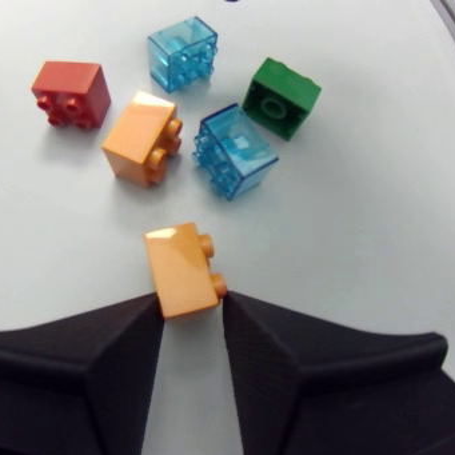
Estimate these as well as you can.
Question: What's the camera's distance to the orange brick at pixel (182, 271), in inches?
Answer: 3.9 inches

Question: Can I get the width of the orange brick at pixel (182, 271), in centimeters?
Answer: 2.0 centimeters

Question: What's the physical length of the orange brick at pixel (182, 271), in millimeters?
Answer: 29 millimeters

